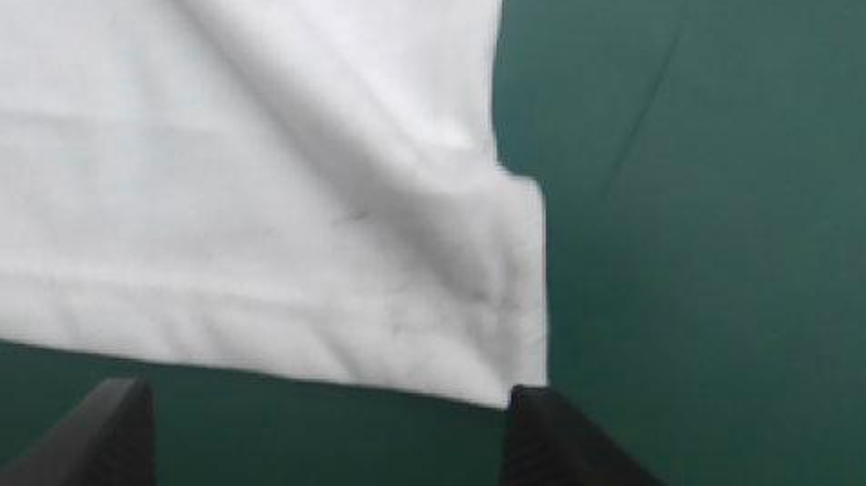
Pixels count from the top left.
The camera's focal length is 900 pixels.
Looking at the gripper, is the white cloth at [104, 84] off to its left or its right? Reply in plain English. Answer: That's left.
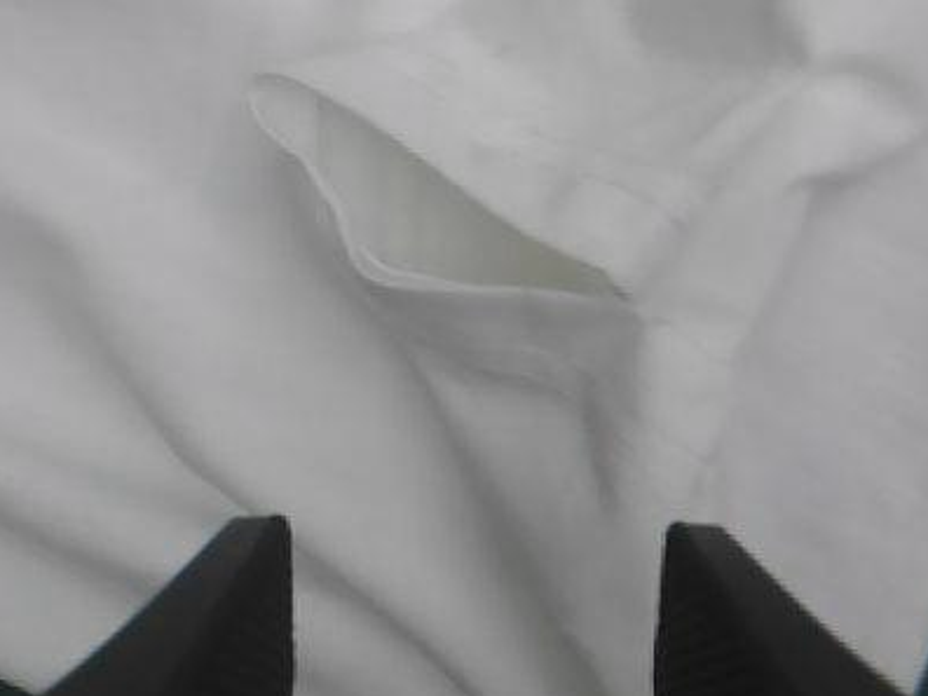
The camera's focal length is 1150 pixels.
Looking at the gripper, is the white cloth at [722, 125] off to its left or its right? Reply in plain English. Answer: That's right.
